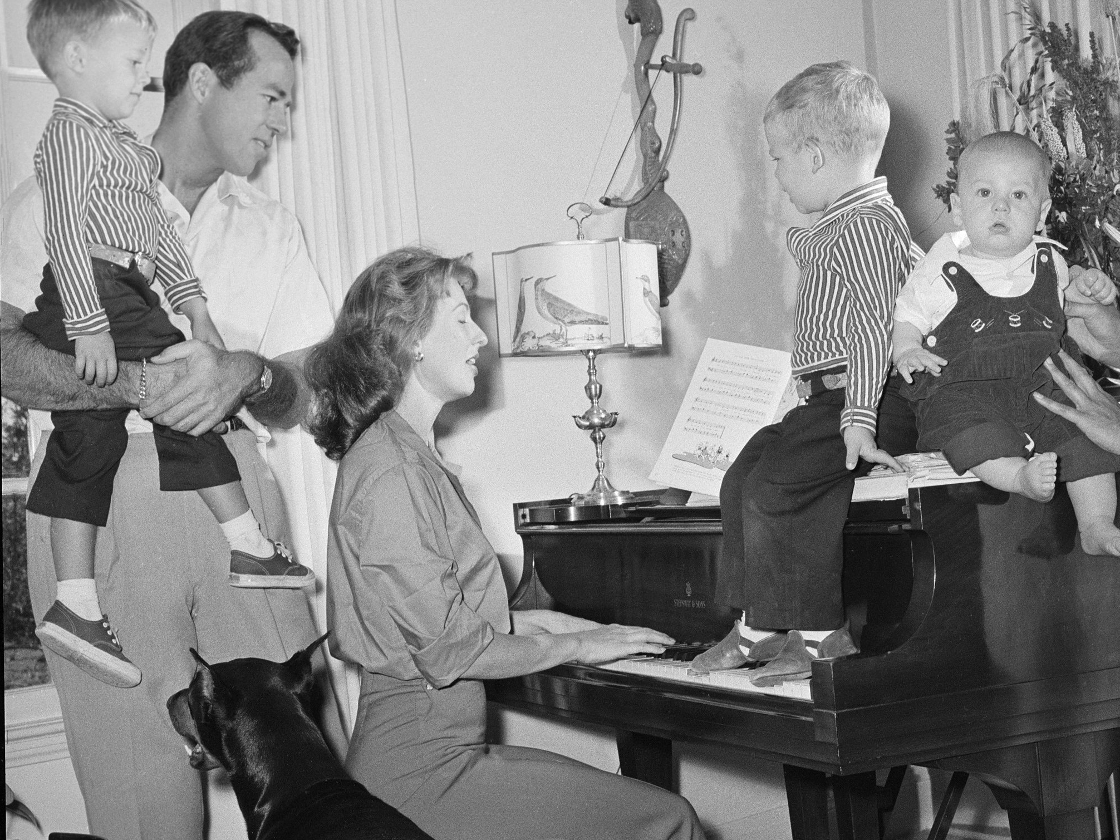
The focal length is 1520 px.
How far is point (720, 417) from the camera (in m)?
3.045
